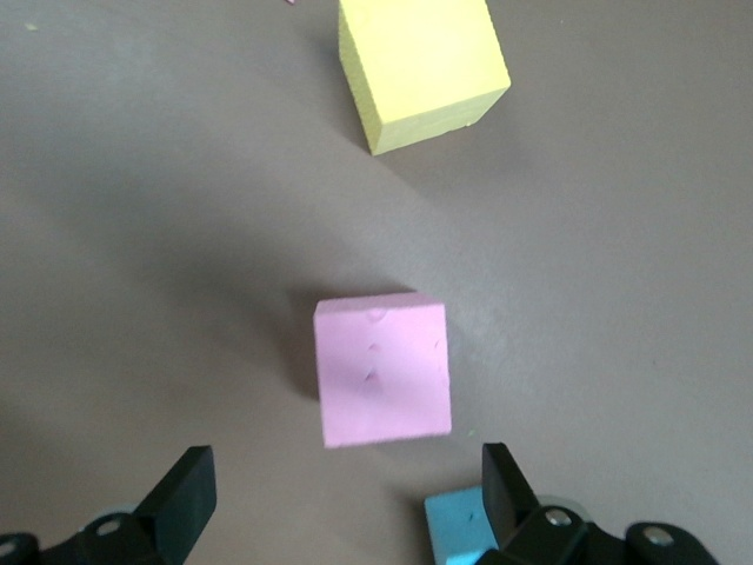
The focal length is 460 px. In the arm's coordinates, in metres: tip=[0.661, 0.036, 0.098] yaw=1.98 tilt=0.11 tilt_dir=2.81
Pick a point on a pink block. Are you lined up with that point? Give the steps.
Pink block: at (382, 370)
Spot straight below the gripper: (347, 409)
Gap right in the picture ~ 0.016 m
Gap up in the picture ~ 0.018 m
Picture right, in the arm's axes = (cos(yaw), sin(yaw)) = (cos(1.98), sin(1.98)) = (-0.398, 0.917)
Picture up, in the arm's axes = (-sin(yaw), cos(yaw)) = (-0.917, -0.398)
Move = gap right * picture right + gap up * picture up = 0.016 * (-0.398, 0.917) + 0.018 * (-0.917, -0.398) = (-0.023, 0.008) m
New position = tip + move = (0.661, 0.036) + (-0.023, 0.008) = (0.638, 0.044) m
Distance to move = sqrt((-0.023)**2 + 0.008**2) = 0.024 m
Lined up (within 0.02 m)? 0.024 >= 0.02, so no
